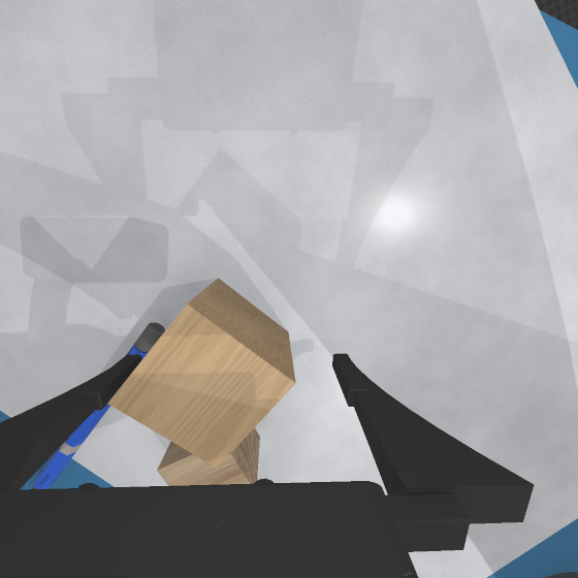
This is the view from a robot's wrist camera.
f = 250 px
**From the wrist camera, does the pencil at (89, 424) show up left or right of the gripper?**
Left

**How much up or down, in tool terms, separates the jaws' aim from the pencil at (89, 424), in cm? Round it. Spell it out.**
Down five centimetres

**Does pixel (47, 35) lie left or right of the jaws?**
Left

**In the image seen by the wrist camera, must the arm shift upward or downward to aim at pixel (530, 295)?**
Up

